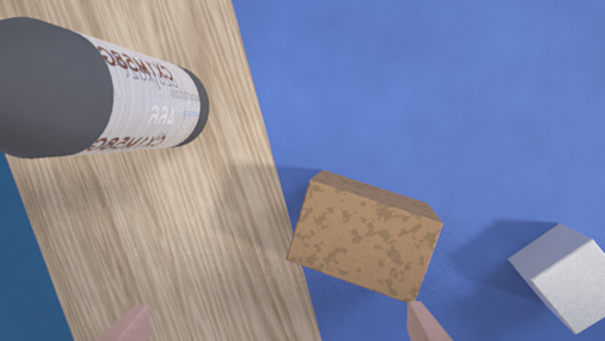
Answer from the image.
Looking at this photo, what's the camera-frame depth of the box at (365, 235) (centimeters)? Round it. 20
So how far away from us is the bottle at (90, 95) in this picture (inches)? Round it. 6
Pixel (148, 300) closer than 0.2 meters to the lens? No.
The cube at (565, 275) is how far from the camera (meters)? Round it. 0.20
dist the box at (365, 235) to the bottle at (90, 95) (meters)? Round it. 0.14
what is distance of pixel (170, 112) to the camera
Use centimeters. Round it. 21
